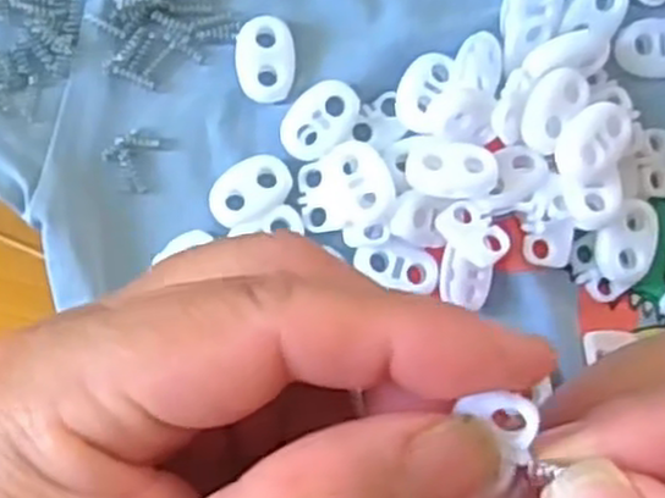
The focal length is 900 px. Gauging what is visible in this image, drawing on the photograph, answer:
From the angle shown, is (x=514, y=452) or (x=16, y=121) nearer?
(x=514, y=452)

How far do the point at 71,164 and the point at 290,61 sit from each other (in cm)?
6.3

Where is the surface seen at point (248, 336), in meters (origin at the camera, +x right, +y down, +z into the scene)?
(-0.012, 0.012, 0.124)

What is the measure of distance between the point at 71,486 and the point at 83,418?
10 mm

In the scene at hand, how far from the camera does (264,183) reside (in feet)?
0.77

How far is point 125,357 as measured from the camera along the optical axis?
0.402ft

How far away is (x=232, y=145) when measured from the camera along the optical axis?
0.781 ft

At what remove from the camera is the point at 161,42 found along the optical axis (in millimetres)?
236

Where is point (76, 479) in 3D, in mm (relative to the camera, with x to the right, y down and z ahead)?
(-36, 33, 122)

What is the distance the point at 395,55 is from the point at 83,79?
0.268 feet

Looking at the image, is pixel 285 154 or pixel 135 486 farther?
pixel 285 154

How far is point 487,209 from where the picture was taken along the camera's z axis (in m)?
0.24

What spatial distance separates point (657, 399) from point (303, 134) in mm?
123

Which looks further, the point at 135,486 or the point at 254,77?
the point at 254,77

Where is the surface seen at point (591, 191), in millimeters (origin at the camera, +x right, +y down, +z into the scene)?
(64, -14, 239)

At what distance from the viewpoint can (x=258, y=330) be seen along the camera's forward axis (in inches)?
4.90

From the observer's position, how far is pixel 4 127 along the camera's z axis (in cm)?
22.3

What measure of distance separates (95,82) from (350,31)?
69 mm

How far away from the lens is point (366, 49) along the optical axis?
242 millimetres

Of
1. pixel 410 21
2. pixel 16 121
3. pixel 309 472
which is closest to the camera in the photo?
pixel 309 472

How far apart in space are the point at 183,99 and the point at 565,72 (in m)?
0.10

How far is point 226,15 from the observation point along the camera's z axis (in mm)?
241

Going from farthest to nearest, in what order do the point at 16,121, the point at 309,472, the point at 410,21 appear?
the point at 410,21 → the point at 16,121 → the point at 309,472
